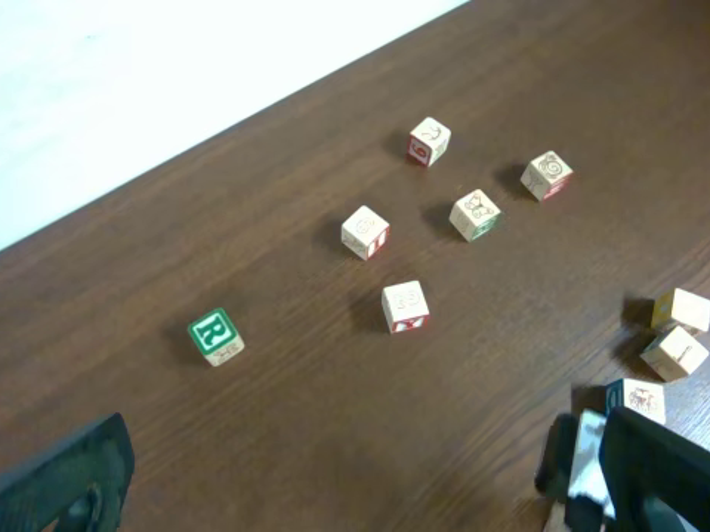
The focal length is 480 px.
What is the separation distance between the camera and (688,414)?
0.379m

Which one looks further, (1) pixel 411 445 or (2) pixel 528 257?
(2) pixel 528 257

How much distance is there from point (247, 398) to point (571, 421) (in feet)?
0.795

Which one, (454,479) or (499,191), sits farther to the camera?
(499,191)

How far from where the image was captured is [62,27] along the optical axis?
0.339 metres

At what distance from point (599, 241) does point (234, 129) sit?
384mm

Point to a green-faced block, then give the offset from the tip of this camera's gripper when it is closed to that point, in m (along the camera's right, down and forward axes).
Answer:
(215,333), offset (-0.110, 0.018, 0.280)

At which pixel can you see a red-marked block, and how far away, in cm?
[404,308], 38.7 cm

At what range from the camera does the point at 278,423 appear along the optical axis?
37.5cm

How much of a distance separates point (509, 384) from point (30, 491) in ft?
1.211

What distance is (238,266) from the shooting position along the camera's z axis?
0.435 m

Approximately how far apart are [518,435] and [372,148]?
0.305 metres

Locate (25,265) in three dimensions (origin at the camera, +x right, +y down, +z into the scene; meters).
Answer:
(-0.293, -0.001, 0.433)

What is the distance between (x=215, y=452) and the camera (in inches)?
14.35

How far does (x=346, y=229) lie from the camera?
16.53 inches

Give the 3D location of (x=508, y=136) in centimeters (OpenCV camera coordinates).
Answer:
(16.4, -13.9, 50.9)

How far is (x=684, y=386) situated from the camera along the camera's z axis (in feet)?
1.278

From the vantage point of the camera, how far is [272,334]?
40.7 centimetres

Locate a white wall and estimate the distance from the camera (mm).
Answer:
(71, 102), 383 mm

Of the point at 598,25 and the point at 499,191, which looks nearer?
the point at 499,191
